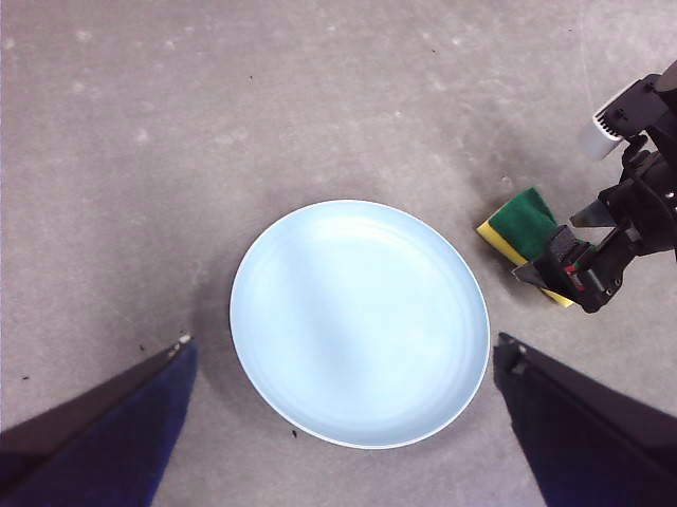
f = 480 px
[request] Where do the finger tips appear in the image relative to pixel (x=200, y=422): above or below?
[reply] Above
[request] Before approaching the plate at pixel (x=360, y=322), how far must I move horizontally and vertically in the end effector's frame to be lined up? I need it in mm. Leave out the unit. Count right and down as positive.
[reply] [10, 116]
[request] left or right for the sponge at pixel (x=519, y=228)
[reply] right
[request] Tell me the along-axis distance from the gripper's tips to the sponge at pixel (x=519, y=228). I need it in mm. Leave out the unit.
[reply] 314
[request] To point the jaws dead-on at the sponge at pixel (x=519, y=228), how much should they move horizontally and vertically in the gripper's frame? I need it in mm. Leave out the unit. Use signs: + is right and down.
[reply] [156, 60]
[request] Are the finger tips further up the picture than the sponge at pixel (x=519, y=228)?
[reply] No
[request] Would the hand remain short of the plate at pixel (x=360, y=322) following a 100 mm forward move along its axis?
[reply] Yes
